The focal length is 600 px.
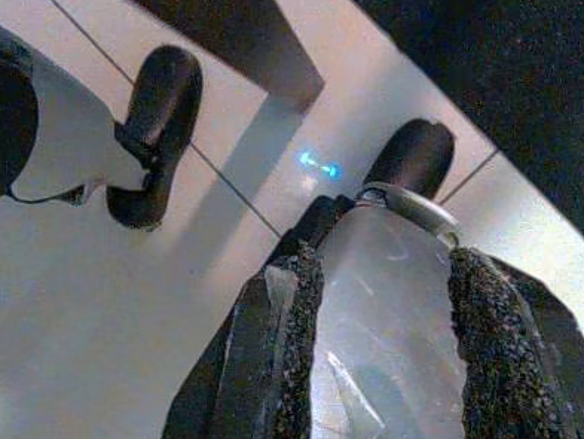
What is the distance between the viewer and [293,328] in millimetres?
87

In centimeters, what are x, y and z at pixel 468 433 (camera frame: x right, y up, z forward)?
(2.9, -3.5, 9.7)

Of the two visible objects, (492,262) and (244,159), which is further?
(244,159)

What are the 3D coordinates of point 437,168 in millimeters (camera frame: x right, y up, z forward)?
(139, 49, 562)

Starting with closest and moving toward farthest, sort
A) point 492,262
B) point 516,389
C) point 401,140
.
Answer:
point 516,389 → point 492,262 → point 401,140

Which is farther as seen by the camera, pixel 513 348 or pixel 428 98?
pixel 428 98

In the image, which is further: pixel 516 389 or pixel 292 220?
pixel 292 220

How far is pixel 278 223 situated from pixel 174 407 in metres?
0.55

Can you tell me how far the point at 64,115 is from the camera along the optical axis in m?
0.39

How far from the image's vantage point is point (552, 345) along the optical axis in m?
0.08

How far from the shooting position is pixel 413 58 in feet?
1.96

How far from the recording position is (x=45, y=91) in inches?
14.61

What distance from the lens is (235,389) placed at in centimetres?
7.7

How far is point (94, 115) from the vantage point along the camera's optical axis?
44.4 cm

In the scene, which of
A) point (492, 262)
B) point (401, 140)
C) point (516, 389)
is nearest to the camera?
point (516, 389)

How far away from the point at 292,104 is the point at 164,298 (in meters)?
0.24

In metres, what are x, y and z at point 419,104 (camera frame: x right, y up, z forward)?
(0.130, 0.117, 0.599)

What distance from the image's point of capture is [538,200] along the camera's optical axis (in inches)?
23.05

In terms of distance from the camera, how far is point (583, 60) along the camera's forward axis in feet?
1.88

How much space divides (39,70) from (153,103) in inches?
8.81

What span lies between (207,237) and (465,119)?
0.29 m

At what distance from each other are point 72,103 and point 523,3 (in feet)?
1.43

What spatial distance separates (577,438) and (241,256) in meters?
0.57
